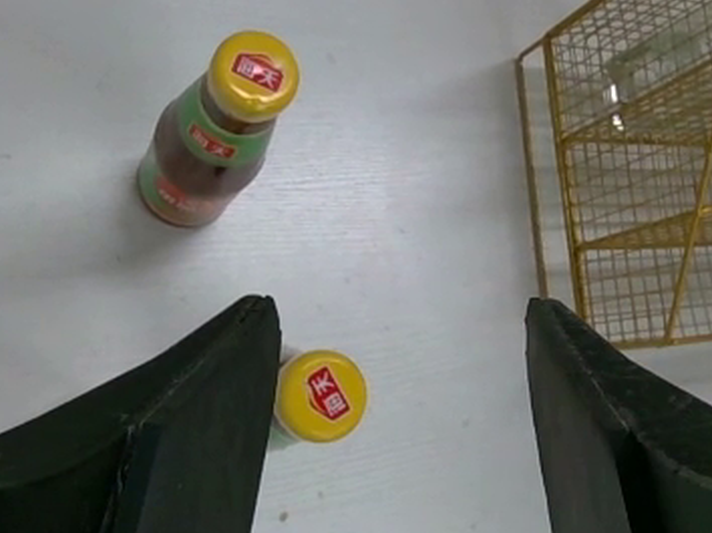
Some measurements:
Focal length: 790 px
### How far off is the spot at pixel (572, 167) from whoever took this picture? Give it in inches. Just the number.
21.9

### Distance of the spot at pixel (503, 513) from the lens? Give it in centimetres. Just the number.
51.1

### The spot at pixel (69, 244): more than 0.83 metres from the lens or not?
No

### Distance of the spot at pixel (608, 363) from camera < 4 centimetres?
No

